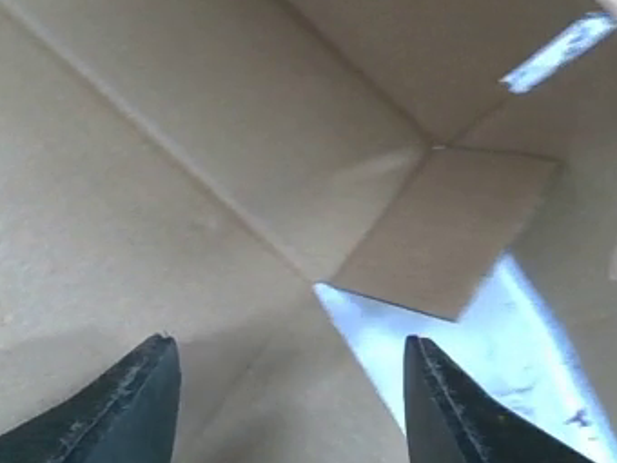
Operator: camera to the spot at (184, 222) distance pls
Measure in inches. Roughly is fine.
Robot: 7 inches.
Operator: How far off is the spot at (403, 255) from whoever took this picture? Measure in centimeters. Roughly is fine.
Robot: 18 centimeters.
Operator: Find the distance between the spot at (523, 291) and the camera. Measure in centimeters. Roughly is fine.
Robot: 21 centimeters.
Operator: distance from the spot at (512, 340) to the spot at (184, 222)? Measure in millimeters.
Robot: 89 millimeters.
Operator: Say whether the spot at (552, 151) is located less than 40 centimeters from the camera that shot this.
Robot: Yes.
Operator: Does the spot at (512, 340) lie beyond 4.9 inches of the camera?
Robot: Yes.
